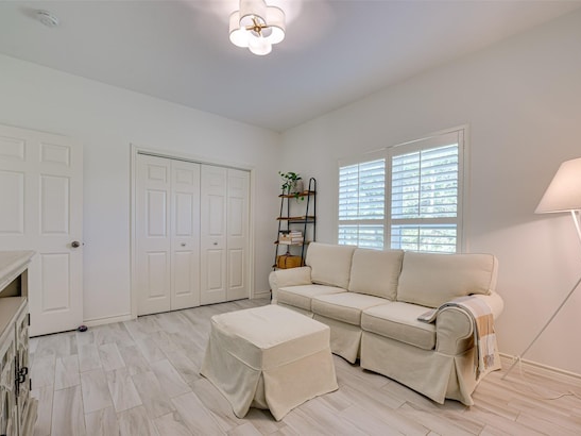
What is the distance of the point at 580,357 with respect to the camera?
6.59 feet

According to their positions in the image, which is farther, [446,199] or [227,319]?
[446,199]

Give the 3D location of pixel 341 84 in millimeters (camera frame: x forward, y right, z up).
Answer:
(3063, 545, 1432)

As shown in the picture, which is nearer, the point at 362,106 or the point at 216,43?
the point at 216,43

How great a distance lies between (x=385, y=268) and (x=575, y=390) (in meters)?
1.44

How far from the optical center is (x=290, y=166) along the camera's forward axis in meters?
4.43

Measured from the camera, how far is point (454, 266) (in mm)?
2274

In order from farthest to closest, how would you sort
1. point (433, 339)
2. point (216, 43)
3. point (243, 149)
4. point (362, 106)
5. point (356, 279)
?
point (243, 149) → point (362, 106) → point (356, 279) → point (216, 43) → point (433, 339)

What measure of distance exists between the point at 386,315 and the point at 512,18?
2.37m

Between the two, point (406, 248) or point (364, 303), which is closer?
point (364, 303)

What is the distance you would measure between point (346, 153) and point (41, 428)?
349cm

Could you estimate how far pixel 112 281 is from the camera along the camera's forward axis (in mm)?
3112

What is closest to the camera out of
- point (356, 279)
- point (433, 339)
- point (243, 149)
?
point (433, 339)

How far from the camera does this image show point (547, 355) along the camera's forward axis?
2.14 m

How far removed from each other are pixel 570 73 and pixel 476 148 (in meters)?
0.72

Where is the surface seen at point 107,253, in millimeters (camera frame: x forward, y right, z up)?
(3091, -2009, -392)

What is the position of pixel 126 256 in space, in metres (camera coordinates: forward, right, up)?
(3.21, -1.86, -0.44)

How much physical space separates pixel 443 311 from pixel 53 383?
266 centimetres

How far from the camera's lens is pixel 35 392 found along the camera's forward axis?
1.80 meters

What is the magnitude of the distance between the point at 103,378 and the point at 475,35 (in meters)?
3.83

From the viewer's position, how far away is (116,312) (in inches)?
123

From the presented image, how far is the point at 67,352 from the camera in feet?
7.77

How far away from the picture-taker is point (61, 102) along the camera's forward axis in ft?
9.34
